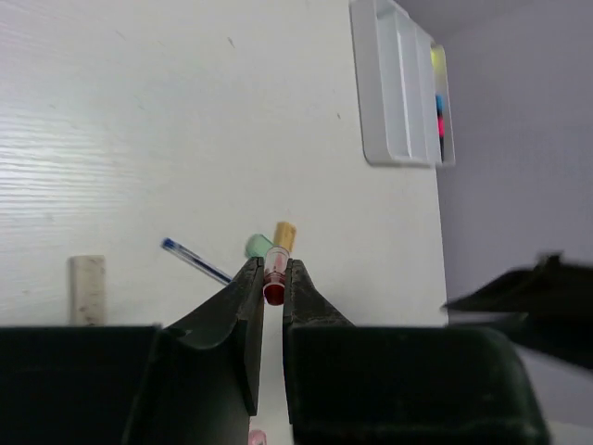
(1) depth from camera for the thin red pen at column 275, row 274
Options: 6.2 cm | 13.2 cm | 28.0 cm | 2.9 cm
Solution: 13.2 cm
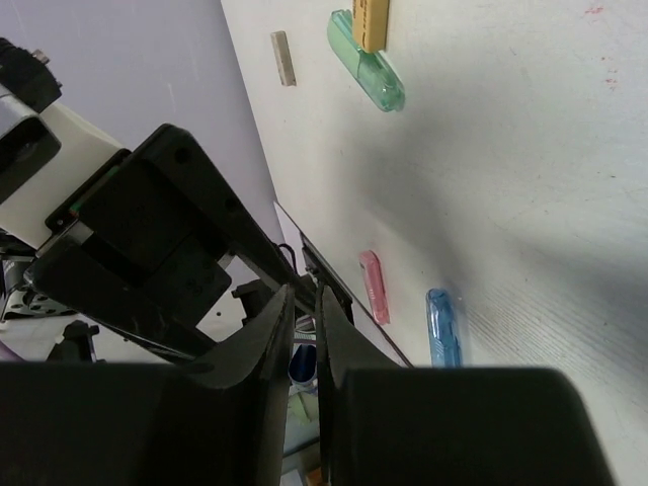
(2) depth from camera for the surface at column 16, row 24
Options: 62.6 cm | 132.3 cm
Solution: 62.6 cm
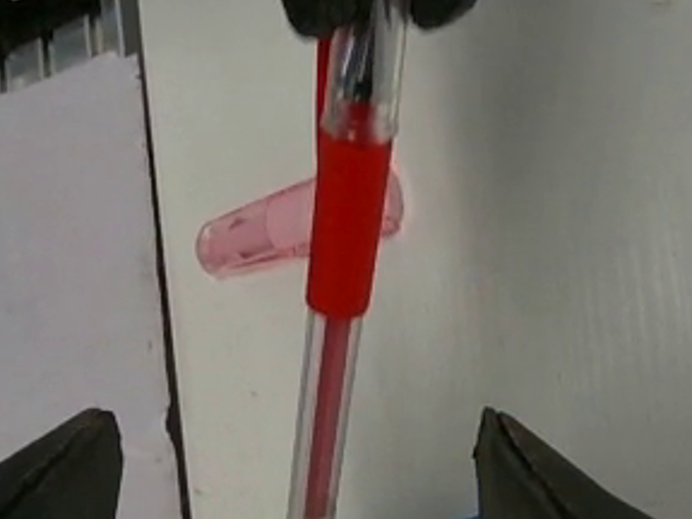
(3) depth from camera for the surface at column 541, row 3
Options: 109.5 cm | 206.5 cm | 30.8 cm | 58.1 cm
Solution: 30.8 cm
